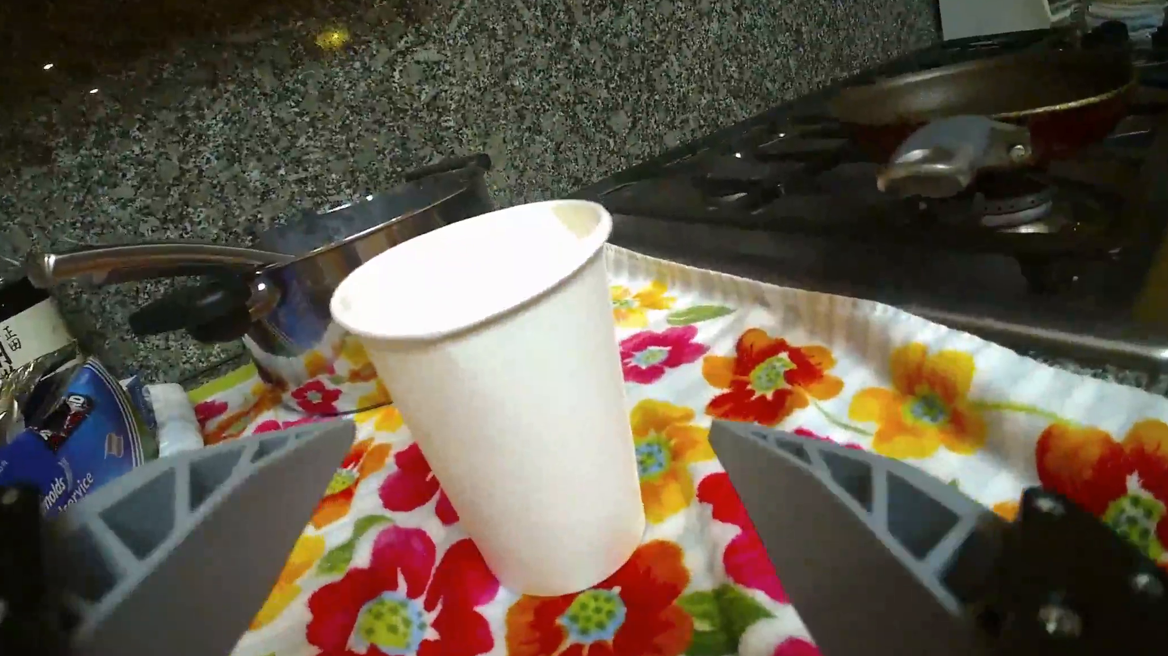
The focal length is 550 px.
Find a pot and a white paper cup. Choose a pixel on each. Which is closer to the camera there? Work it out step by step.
Pot: pixel (265, 293), depth ≈ 28.8 cm
White paper cup: pixel (482, 321), depth ≈ 11.9 cm
Depths: 11.9 < 28.8
Closer to the camera: white paper cup
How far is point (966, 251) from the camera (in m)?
0.247
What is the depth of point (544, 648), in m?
0.150
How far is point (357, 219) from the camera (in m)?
0.305
